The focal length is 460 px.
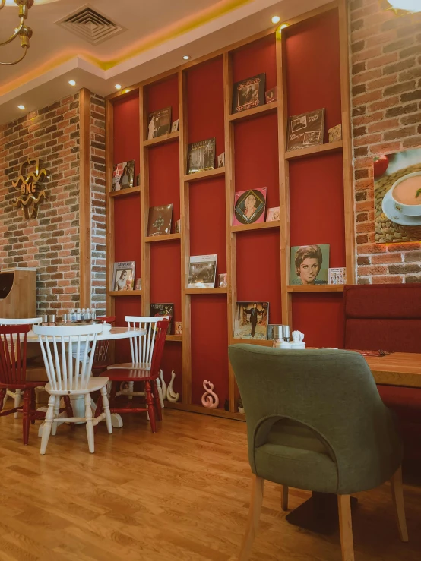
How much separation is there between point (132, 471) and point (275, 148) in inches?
111

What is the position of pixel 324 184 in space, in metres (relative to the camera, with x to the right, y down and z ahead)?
(0.93, -0.78, 3.73)

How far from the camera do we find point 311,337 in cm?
376

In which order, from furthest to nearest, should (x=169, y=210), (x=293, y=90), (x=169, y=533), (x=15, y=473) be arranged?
(x=169, y=210)
(x=293, y=90)
(x=15, y=473)
(x=169, y=533)

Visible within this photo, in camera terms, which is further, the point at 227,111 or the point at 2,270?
the point at 2,270

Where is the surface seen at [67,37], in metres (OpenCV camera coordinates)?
(-1.40, -2.38, 4.47)

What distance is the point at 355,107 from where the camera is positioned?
11.6 feet

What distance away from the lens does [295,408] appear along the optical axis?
60.6 inches

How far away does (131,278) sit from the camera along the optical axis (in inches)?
198

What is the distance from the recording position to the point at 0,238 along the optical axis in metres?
6.05

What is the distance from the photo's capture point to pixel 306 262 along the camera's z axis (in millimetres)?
3752

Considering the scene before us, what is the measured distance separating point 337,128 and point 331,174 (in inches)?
13.9

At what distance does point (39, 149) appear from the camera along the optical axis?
219 inches

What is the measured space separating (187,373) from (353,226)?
2.08 m

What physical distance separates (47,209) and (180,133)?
1968mm

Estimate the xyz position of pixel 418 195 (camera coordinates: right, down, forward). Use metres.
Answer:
(1.45, -0.59, 3.19)

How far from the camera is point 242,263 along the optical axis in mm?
4199

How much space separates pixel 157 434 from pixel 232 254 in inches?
66.0

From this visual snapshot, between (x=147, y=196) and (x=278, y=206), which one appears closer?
(x=278, y=206)

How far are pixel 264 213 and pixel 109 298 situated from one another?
2123 millimetres

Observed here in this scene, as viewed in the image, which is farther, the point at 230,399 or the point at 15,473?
the point at 230,399

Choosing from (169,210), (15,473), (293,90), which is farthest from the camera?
(169,210)

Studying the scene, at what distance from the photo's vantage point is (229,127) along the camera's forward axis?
4.18 meters
